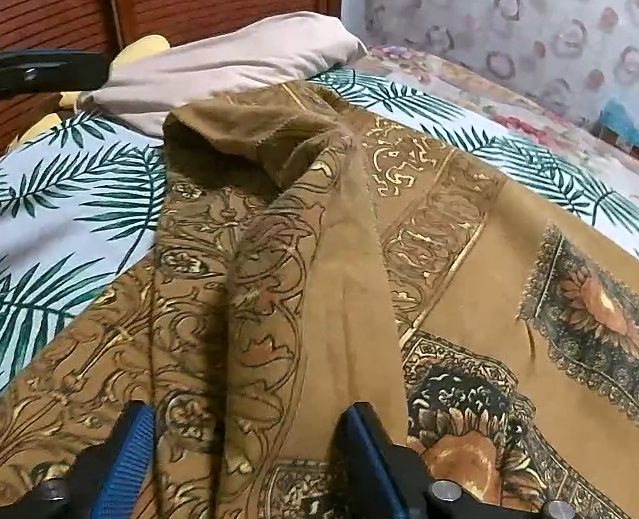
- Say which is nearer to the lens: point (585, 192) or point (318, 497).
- point (318, 497)
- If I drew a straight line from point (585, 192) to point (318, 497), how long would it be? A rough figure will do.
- 12 in
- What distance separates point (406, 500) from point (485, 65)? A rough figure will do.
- 84 in
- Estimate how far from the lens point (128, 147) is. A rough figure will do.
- 11 in
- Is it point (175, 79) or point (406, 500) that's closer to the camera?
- point (406, 500)
